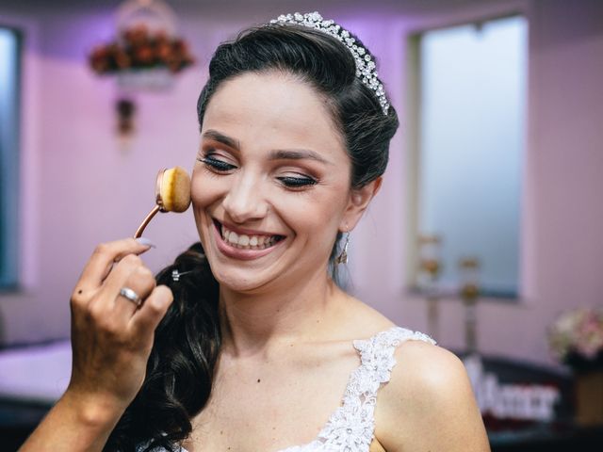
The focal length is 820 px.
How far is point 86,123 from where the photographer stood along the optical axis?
19.1ft

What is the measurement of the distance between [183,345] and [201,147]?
1.34 ft

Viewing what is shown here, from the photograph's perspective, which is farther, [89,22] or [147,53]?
[89,22]

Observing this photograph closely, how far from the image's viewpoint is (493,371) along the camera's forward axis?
13.0ft

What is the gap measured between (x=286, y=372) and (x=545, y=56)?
3757 millimetres

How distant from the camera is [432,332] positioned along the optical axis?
521 cm

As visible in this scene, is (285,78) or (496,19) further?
(496,19)

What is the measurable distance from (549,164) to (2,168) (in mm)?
3642

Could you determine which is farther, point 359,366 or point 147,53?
point 147,53

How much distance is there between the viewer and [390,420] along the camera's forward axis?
54.3 inches

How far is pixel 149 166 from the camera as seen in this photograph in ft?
19.4

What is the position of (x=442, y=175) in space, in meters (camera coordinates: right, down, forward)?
(0.95, -0.34, 5.52)

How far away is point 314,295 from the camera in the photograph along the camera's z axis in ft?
5.04

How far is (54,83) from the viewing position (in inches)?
225

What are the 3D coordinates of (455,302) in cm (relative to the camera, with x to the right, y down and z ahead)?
(97, 49, 518)

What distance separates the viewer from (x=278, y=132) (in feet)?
4.43

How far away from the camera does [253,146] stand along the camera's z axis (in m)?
1.35

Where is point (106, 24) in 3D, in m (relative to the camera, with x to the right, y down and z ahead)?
(-1.39, -1.44, 5.85)

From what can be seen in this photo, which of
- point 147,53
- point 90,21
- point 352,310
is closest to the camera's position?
point 352,310

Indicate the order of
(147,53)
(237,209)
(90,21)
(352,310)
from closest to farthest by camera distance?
(237,209) → (352,310) → (147,53) → (90,21)

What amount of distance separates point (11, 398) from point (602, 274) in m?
3.03

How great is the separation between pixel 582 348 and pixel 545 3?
2.30m

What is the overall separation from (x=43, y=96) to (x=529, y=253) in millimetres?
3408
